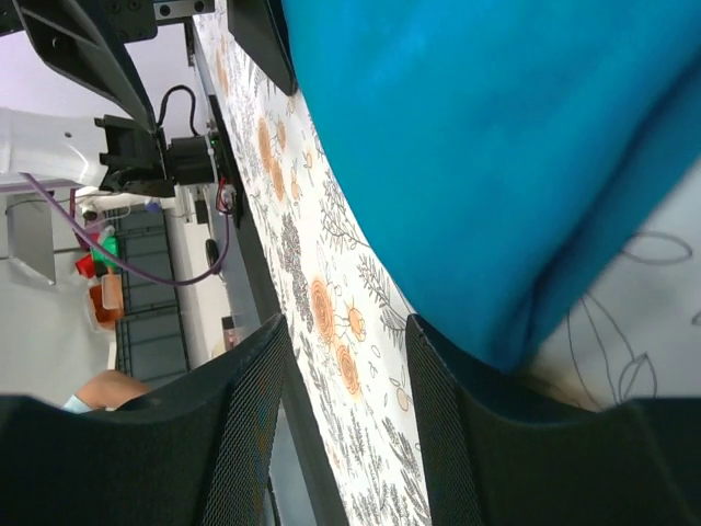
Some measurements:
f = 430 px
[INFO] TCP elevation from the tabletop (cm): 2.3
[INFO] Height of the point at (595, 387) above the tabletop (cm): 0.0
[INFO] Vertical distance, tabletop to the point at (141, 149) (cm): 9.6
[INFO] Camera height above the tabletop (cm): 7.2
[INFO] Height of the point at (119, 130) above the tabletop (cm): 11.5
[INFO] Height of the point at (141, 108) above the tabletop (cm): 7.8
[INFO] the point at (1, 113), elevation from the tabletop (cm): 21.1
